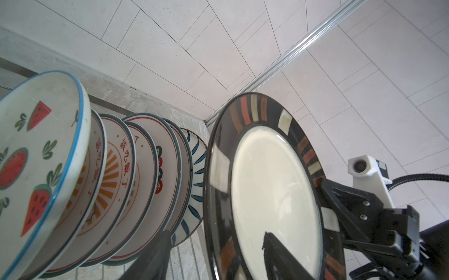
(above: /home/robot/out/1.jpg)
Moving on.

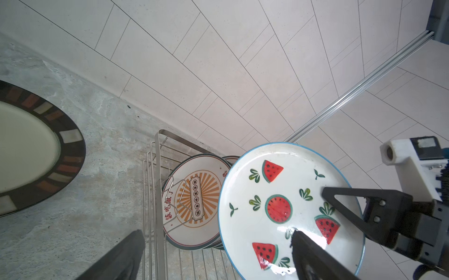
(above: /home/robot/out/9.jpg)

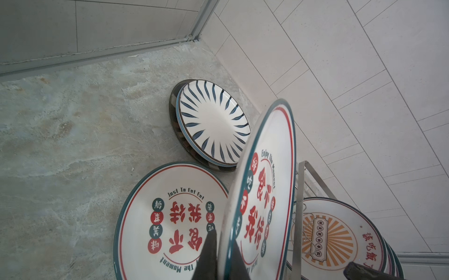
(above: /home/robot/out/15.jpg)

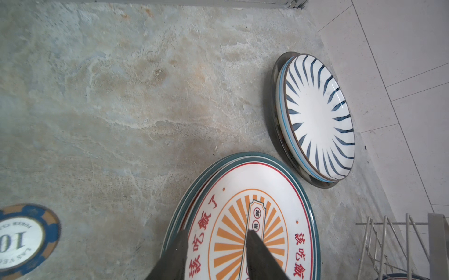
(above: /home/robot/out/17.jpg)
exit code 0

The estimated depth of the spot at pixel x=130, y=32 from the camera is 6.1 inches.
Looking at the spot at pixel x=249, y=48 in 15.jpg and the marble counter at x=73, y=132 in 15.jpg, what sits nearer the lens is the marble counter at x=73, y=132 in 15.jpg.
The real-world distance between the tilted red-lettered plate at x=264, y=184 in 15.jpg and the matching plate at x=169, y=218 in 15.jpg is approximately 6.0 inches.
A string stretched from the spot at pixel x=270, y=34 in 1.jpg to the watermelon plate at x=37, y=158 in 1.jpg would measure 26.8 inches.
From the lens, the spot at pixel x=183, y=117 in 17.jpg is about 6.5 inches away.
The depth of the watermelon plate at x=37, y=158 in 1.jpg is 5.5 inches.
